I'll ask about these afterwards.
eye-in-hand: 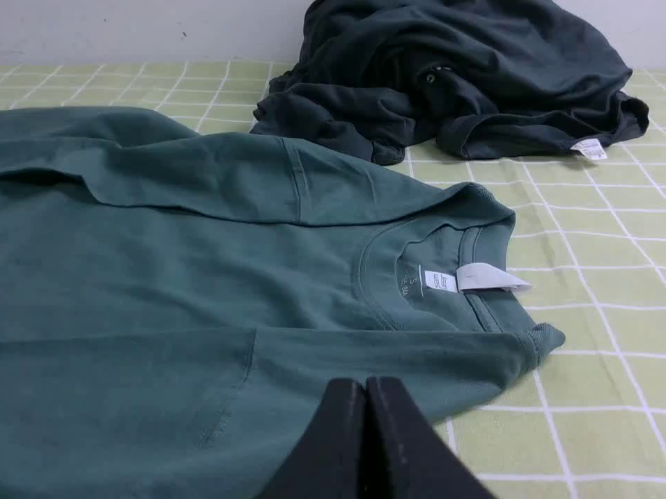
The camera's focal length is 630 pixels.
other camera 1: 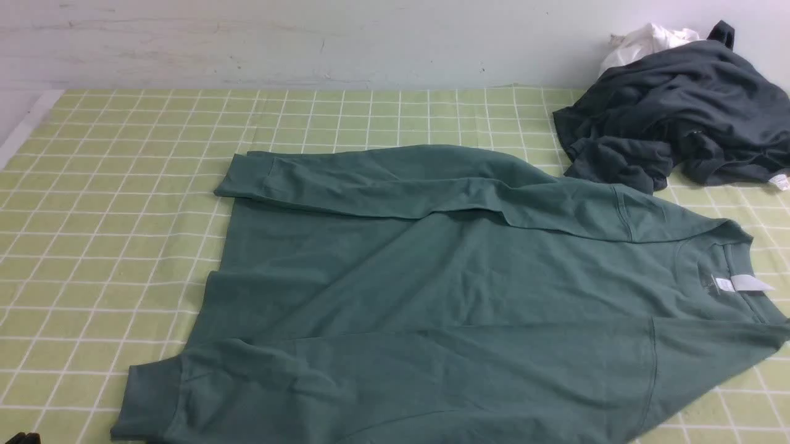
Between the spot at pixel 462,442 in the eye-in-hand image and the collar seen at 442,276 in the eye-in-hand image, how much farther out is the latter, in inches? 4.2 inches
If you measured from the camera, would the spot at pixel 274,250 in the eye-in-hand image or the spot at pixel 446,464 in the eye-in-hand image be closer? The spot at pixel 446,464 in the eye-in-hand image
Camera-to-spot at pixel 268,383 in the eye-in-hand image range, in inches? 12.7 inches
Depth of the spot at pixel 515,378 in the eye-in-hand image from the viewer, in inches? 13.1 inches
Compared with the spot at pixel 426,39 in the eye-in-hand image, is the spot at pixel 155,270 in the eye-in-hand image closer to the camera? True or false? True
